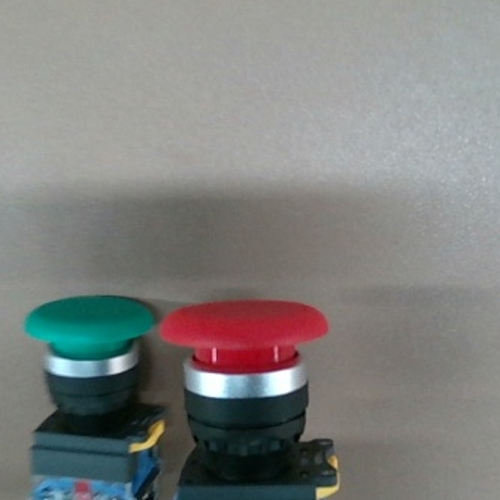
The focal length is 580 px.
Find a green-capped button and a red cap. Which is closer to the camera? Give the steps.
Green-capped button: at (84, 326), depth ≈ 17.5 cm
Red cap: at (236, 336), depth ≈ 13.0 cm
Comparison: 13.0 < 17.5
Closer to the camera: red cap
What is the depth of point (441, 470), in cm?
20.3
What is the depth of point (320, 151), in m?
0.18
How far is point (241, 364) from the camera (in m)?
0.13
